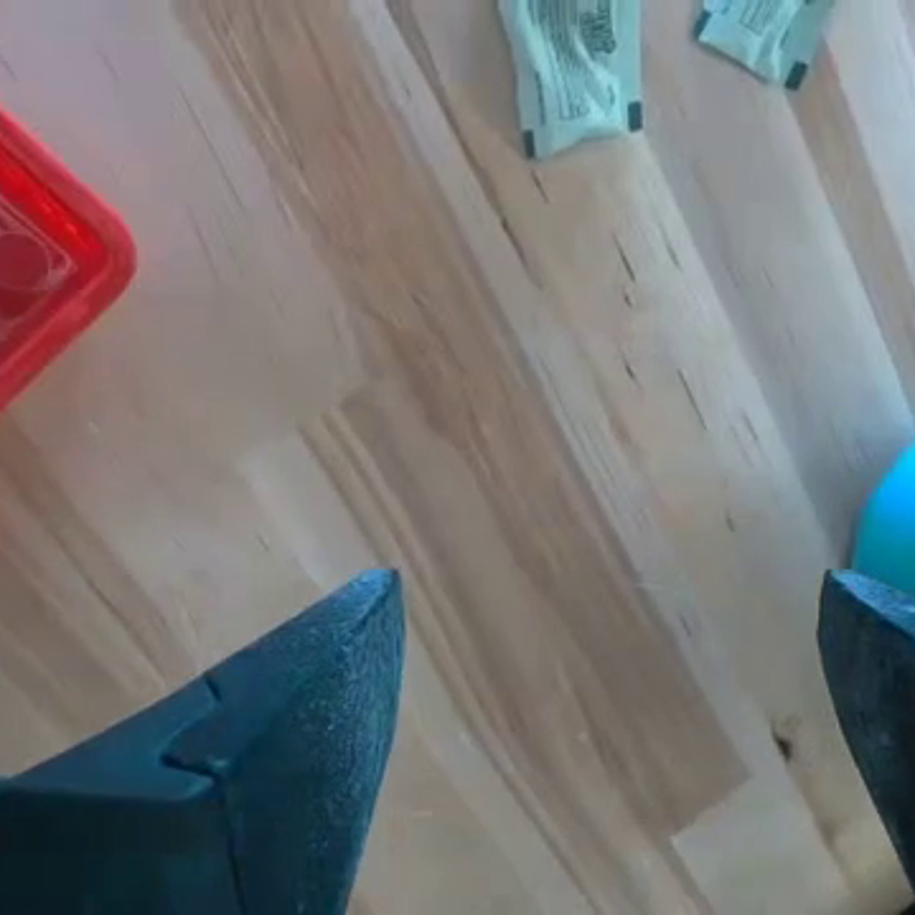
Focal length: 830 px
Left or right: where is the red basket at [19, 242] relative to the jaws?
(A) left
(B) right
=> A
how much the gripper must go left-right, up-down and front-back for touching the green packet at [573, 36]?
(A) 0.4cm left, 8.1cm down, 12.6cm forward
(B) 0.4cm left, 8.1cm up, 12.6cm forward
=> B
How far ahead along the tool axis is the red basket from the TCP?
(A) 5.8cm
(B) 8.9cm
=> B
Quick one: in the hand's frame, is the red basket up or down from the tool line, and how far?
(A) 3.7cm down
(B) 3.7cm up
=> B
